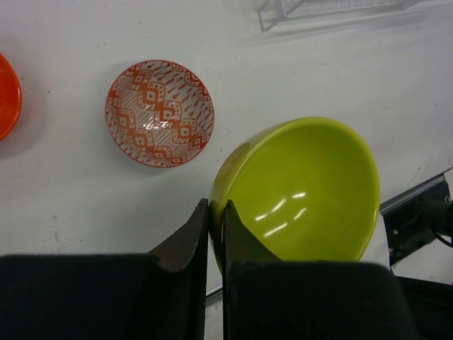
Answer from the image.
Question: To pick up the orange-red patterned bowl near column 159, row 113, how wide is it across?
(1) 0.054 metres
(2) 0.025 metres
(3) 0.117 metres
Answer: (3)

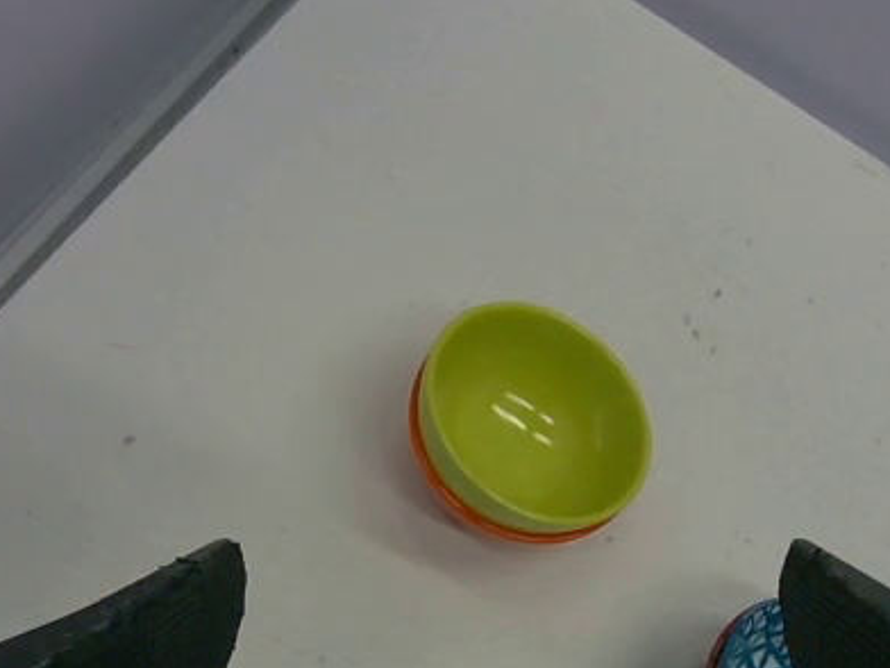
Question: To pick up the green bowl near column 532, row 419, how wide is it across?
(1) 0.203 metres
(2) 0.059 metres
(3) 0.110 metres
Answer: (3)

